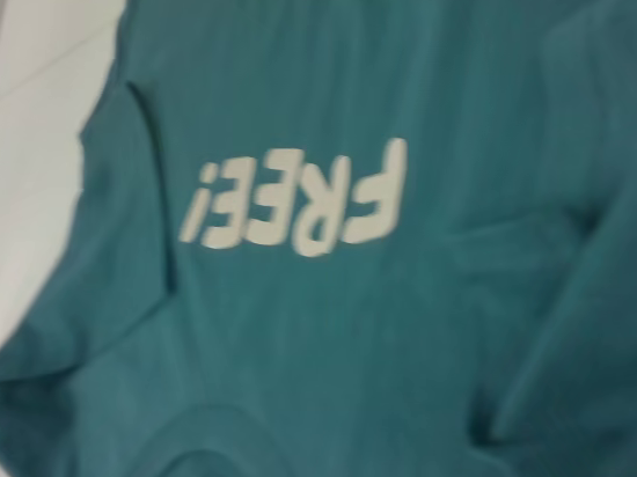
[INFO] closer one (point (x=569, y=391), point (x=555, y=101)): Point (x=569, y=391)
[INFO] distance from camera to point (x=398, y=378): 28.8 centimetres
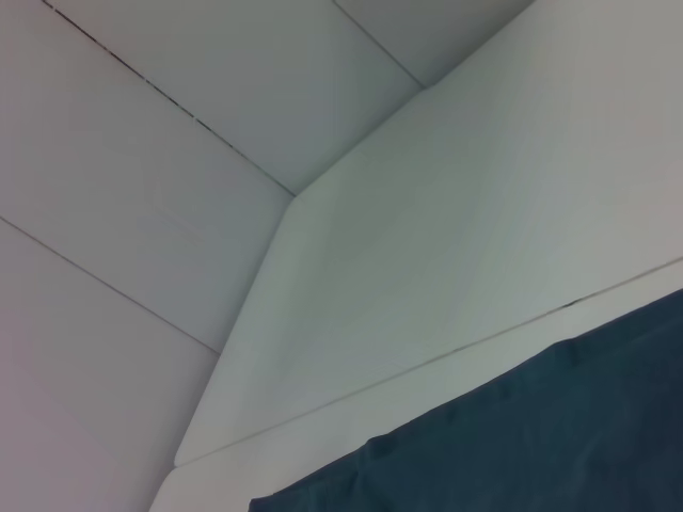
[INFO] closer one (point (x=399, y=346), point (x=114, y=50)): Point (x=399, y=346)
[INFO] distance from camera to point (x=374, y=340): 67.6 centimetres
